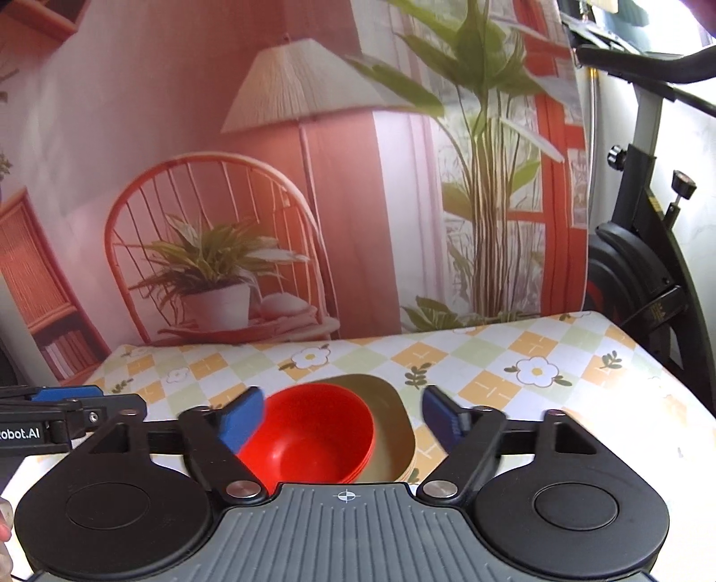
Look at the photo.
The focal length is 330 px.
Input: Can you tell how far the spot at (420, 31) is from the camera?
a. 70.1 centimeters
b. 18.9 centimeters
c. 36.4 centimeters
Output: c
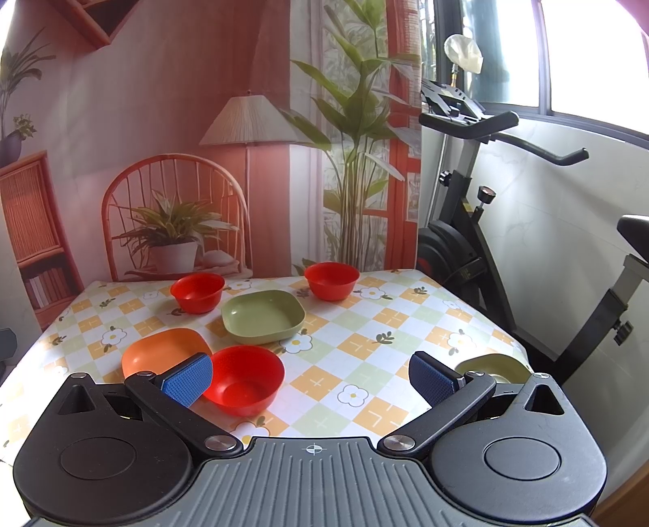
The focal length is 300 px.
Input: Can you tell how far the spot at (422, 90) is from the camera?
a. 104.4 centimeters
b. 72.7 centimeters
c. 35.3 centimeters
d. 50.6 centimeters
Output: b
